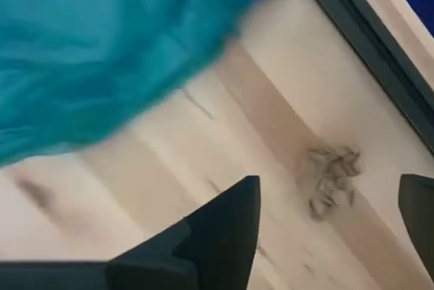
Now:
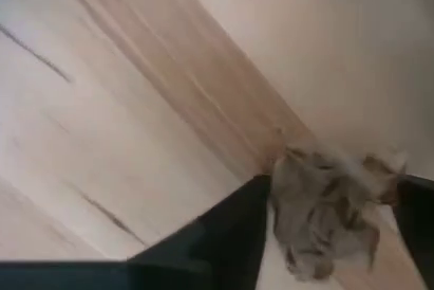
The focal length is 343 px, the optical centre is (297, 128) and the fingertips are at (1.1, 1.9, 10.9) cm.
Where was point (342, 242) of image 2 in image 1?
[338, 197]
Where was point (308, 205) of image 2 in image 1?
[318, 178]
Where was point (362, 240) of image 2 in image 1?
[347, 196]
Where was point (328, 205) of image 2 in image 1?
[329, 178]
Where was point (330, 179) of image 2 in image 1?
[330, 166]
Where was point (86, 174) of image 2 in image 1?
[210, 168]
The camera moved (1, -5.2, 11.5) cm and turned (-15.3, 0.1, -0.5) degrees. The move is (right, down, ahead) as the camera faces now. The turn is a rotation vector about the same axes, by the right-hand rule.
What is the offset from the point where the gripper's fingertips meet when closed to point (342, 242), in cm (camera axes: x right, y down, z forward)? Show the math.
In image 1: (338, 197)
Lens distortion: small
With the camera's turn undone = (338, 197) rotated by (15.3, -0.1, 0.5) degrees = (336, 105)
Shift in y = 105 - 242 = -137 px
Pixels from centre = 105 - 128 = -23 px
Depth = (focal length * move down - pixels from centre * move ahead) / shift = (343 * (-5.2) - (-23) * 11.5) / (-137) = (-1783.6 - (-264.5)) / (-137) = -1519.1 / (-137) = 11.1 cm
Right of the camera = (x - centre x) * depth / focal length = (342 - 297) * 11.1 / 343 = 1.5 cm
Down from the camera = (y - centre y) * depth / focal length = (242 - 128) * 11.1 / 343 = 3.7 cm
From the fingertips = (right, down, depth) - fingertips = (1.5, 3.7, 11.1) - (1.1, 1.9, 10.9) = (0.4, 1.8, 0.2) cm
Between the fingers? maybe
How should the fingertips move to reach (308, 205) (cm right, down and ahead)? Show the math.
In image 1: (318, 178)
Lens distortion: small
With the camera's turn undone = (318, 178) rotated by (15.3, -0.1, 0.5) degrees = (317, 86)
Shift in y = 86 - 205 = -119 px
Pixels from centre = 86 - 128 = -42 px
Depth = (focal length * move down - pixels from centre * move ahead) / shift = (343 * (-5.2) - (-42) * 11.5) / (-119) = (-1783.6 - (-483)) / (-119) = -1300.6 / (-119) = 10.9 cm
Right of the camera = (x - centre x) * depth / focal length = (308 - 297) * 10.9 / 343 = 0.3 cm
Down from the camera = (y - centre y) * depth / focal length = (205 - 128) * 10.9 / 343 = 2.4 cm
From the fingertips = (right, down, depth) - fingertips = (0.3, 2.4, 10.9) - (1.1, 1.9, 10.9) = (-0.8, 0.5, 0.0) cm
Between the fingers? yes
